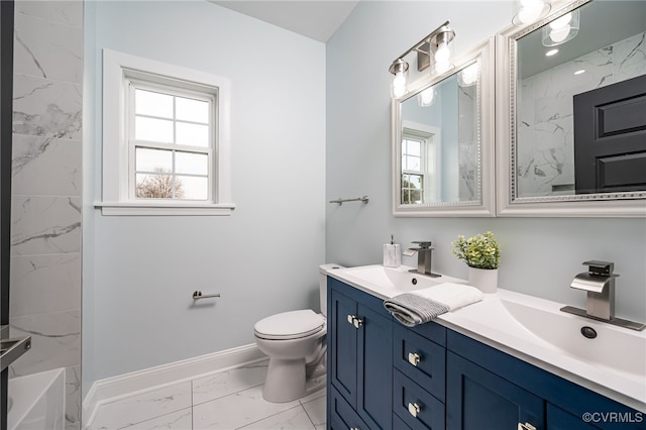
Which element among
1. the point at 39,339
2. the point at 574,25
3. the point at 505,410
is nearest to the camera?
the point at 505,410

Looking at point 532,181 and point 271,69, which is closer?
point 532,181

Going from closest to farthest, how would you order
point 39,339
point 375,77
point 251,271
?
point 39,339 < point 375,77 < point 251,271

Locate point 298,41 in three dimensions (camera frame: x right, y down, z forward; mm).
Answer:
(-210, -1472, 2211)

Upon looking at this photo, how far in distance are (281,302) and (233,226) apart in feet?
2.41

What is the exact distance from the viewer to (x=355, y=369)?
1.13m

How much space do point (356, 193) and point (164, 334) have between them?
1655mm

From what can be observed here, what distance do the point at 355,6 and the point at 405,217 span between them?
63.6 inches

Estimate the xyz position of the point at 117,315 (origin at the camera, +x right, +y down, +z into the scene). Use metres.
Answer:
(-1.30, 0.63, 1.64)

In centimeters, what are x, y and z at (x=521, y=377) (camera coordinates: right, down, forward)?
(43, 35, 56)

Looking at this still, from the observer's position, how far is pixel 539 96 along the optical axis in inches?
36.3

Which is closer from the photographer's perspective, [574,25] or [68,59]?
[574,25]

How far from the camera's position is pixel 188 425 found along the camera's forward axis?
1424 millimetres

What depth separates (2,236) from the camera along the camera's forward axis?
783mm

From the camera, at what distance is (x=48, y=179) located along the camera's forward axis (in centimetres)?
124

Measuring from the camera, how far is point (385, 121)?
1638 mm

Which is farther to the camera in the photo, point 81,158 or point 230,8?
point 230,8

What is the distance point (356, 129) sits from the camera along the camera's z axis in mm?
1900

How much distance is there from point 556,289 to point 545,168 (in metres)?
0.41

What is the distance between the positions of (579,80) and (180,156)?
2.18 m

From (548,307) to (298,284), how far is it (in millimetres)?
1700

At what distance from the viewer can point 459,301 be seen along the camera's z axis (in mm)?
833

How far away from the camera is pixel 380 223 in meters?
1.68
